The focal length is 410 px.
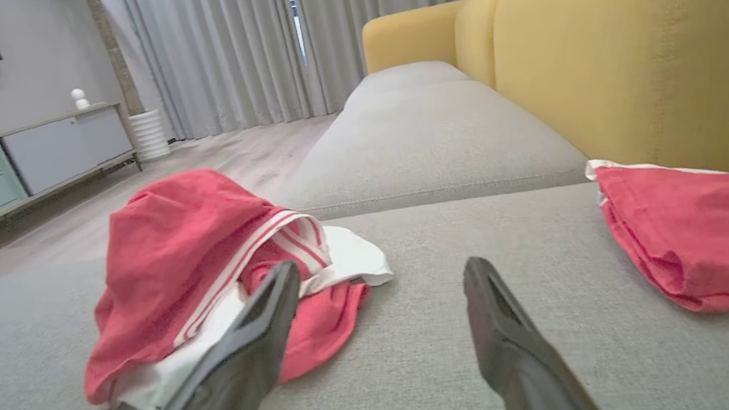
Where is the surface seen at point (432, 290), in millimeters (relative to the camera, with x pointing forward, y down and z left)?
(300, 64, -51)

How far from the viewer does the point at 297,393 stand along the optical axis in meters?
0.23

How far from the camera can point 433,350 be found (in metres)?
0.24

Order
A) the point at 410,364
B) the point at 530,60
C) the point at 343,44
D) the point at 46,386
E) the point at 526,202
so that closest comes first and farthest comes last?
the point at 410,364, the point at 46,386, the point at 526,202, the point at 530,60, the point at 343,44

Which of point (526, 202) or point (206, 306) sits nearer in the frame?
point (206, 306)

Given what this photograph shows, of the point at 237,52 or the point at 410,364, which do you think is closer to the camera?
the point at 410,364

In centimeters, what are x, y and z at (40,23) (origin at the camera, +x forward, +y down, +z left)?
(280.9, -121.5, 217.3)

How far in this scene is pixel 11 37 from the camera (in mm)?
2577

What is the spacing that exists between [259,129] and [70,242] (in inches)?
83.06

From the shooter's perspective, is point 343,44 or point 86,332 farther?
point 343,44

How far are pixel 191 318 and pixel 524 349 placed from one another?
9.17 inches

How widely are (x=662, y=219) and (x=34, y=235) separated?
258.4cm

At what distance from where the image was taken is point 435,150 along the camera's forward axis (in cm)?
72.2

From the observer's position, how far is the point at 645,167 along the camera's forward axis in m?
0.33

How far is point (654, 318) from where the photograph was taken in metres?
0.24

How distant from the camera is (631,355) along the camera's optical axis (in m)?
0.22

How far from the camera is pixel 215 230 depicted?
0.894ft

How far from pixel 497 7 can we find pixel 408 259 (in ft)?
4.74

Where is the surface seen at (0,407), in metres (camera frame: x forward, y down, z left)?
(0.277, 0.144, 0.261)

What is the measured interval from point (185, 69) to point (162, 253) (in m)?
4.08

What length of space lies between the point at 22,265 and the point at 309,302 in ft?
6.60

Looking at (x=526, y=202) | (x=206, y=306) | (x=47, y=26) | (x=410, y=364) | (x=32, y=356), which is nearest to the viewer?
(x=410, y=364)

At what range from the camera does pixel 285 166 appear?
234.8cm
